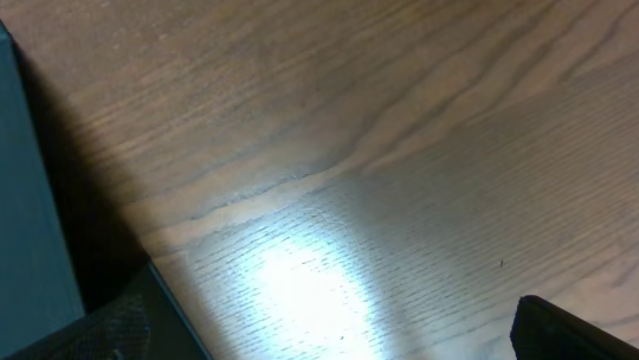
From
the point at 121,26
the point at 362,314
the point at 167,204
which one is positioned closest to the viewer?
the point at 121,26

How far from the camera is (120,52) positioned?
0.241m

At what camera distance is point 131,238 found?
0.277m

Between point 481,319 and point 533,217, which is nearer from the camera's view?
point 533,217

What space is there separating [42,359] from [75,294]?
0.169 m

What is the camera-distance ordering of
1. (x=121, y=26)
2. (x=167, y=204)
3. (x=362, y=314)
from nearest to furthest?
(x=121, y=26)
(x=167, y=204)
(x=362, y=314)

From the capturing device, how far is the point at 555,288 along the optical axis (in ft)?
0.996

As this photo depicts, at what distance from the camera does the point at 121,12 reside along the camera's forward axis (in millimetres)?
235

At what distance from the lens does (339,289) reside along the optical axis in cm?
29.6

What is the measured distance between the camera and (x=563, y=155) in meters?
0.272

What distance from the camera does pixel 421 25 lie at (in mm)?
243

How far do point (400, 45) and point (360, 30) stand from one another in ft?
0.091

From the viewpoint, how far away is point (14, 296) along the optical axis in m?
0.208

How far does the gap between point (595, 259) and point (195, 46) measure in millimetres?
336

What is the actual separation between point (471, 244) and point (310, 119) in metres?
0.155

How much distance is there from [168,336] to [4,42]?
0.214 m

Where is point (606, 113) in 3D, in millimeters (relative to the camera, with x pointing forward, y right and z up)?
(264, 201, 47)

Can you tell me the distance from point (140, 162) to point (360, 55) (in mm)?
163

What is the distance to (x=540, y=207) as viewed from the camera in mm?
283

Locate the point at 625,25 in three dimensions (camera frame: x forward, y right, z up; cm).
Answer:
(24.8, 20.1, 10.2)

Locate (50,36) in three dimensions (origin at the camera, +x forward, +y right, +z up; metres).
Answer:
(0.237, -0.164, 0.088)

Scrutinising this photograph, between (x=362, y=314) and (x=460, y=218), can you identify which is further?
(x=362, y=314)

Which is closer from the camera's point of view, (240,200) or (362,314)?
(240,200)
